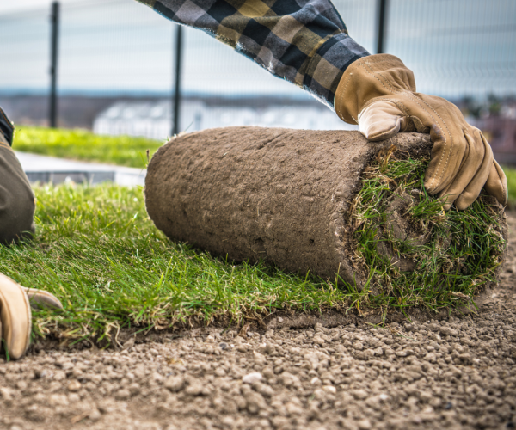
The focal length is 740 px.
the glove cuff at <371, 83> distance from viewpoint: 861 mm.
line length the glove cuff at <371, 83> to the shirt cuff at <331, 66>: 54 mm.
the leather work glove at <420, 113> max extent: 238 mm.
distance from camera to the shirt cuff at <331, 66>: 879 mm.
